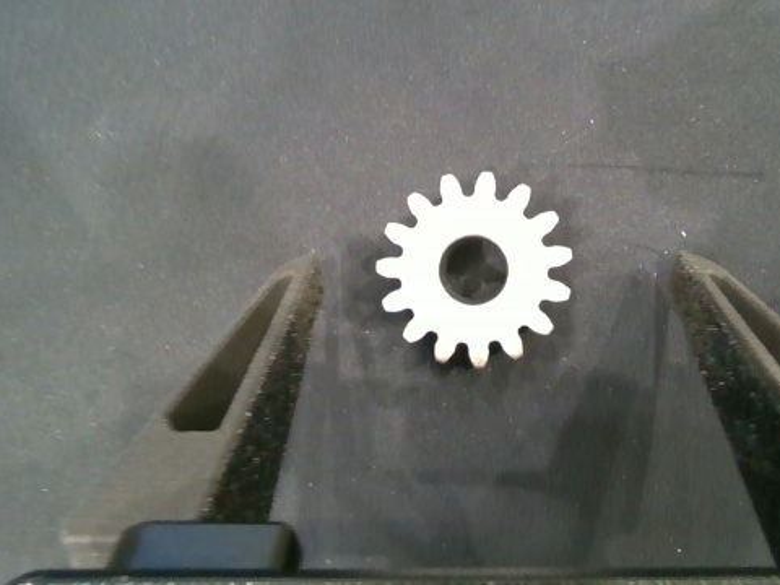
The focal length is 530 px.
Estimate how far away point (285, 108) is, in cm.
14.0
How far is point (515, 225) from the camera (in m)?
0.116
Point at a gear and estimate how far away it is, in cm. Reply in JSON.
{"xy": [470, 216], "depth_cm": 11.7}
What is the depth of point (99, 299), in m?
0.147
